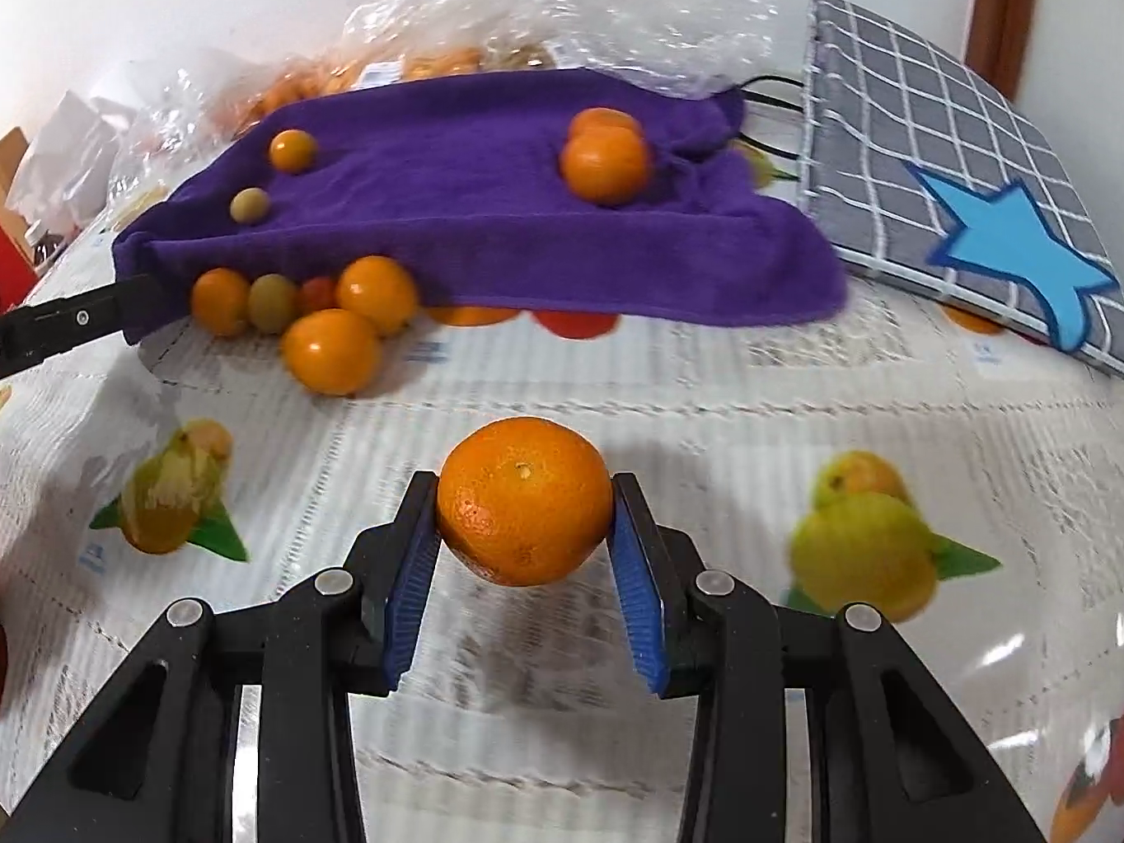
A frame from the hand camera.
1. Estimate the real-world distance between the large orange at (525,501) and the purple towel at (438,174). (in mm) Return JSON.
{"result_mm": 240}
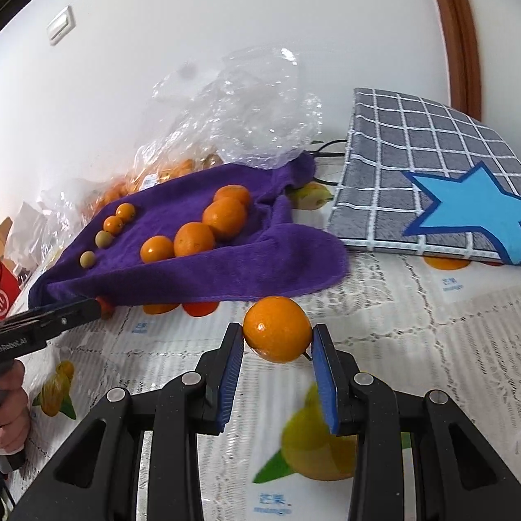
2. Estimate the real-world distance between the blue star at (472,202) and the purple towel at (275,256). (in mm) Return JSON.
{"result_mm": 184}
